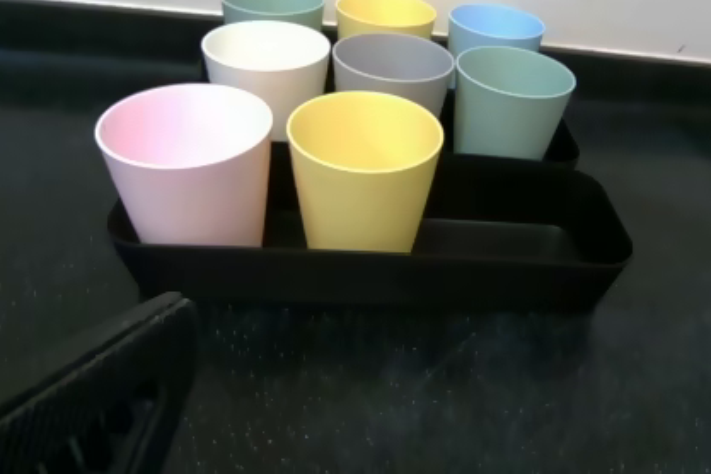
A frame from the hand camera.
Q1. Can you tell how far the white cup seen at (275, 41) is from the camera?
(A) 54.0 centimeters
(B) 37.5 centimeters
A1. B

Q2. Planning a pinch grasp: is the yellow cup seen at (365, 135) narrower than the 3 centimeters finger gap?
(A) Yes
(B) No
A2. B

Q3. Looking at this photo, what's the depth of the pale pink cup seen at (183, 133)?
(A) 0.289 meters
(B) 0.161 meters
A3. A

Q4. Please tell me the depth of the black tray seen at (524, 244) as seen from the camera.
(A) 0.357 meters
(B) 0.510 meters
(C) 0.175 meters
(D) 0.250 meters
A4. A

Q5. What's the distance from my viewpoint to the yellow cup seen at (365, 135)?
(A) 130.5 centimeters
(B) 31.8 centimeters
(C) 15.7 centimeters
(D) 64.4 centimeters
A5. B

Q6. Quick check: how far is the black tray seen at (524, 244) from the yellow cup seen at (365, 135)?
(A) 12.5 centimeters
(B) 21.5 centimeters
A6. A

